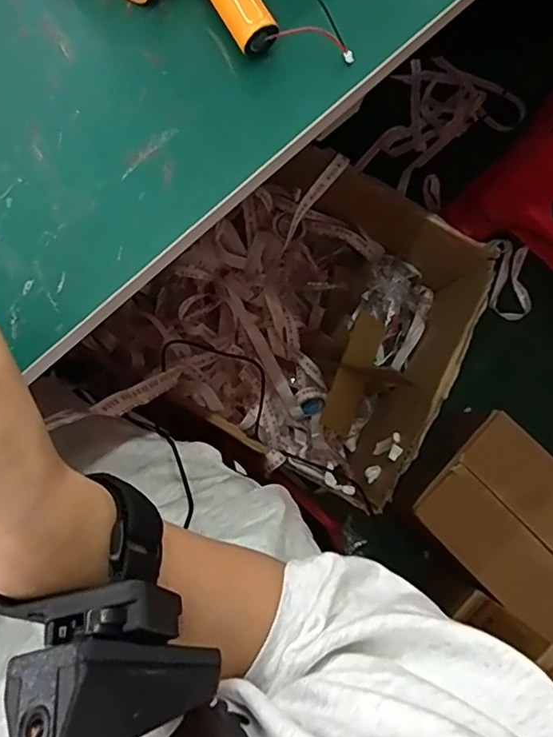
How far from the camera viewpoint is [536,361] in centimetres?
106.3

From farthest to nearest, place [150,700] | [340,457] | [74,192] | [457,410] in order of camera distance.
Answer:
[457,410] > [340,457] > [74,192] > [150,700]

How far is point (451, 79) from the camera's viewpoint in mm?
1065

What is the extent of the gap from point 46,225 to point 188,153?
0.082 meters

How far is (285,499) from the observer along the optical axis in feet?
1.499

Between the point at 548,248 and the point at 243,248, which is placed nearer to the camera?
the point at 243,248

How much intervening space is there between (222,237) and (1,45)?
0.521 metres

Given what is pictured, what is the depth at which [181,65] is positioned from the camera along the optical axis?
269mm

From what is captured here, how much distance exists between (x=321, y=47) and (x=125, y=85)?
109mm

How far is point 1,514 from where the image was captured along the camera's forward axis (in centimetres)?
15.5

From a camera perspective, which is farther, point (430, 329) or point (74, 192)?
point (430, 329)

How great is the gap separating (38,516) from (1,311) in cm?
12.9

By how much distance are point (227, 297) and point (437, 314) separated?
1.057 ft

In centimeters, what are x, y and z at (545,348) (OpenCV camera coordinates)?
(50.6, -4.2, 106.0)

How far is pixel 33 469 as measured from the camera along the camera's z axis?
159 millimetres

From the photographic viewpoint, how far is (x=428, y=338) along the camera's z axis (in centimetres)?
81.6

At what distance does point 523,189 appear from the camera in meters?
0.855

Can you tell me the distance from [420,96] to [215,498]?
0.980 meters

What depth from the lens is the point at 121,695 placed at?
6.36 inches

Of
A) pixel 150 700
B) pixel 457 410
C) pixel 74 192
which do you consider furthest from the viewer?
pixel 457 410

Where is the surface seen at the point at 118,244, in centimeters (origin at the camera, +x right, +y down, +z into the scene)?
(-8.0, -6.3, 26.1)

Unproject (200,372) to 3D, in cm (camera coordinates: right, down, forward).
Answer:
(-11.2, 0.5, 77.8)

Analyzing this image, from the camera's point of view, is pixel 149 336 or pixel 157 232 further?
pixel 149 336
